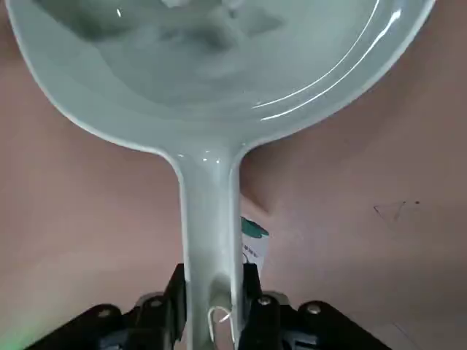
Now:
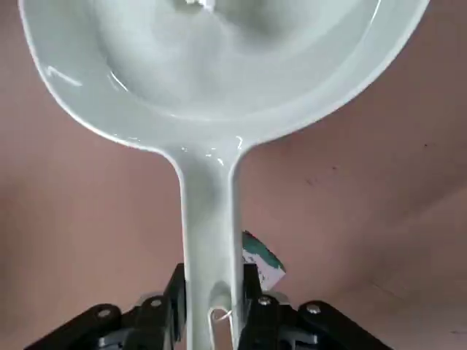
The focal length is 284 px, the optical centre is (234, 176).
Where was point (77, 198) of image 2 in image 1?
[16, 135]
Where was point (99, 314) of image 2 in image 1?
on the gripper
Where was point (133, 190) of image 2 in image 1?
[115, 150]
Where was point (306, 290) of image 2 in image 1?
hidden
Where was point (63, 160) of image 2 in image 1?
out of view
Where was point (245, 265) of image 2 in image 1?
on the gripper
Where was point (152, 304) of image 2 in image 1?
on the gripper
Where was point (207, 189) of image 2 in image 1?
moved
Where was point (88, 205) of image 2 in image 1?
[35, 151]
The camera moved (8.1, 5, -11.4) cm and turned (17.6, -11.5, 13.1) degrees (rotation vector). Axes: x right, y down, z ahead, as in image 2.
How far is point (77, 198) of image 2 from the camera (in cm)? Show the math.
Match in image 1: (16, 135)
Lens distortion: small
Without the rotation = (16, 135) rotated by (-17.6, 11.5, -13.1) degrees = (97, 262)
Parallax in y = 262 - 198 = 64 px
Pixels from centre = 262 - 176 = 86 px
Depth = (focal length · move down - pixels from centre · move ahead) / parallax = (284 · 5 - 86 · (-11.4)) / 64 = (1420 - (-980.4)) / 64 = 2400.4 / 64 = 37.5 cm
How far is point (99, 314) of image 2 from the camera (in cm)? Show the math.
Match in image 1: it moves with the camera, so can't triangulate
Depth by eye ≈ 10.2 cm
